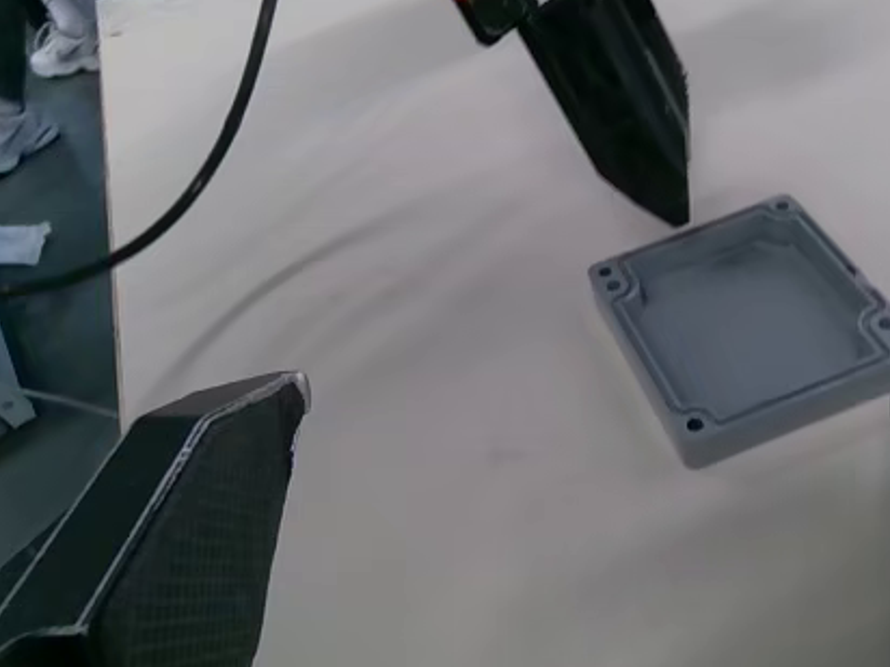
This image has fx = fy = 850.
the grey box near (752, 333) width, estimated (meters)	0.073
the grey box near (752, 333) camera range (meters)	0.253
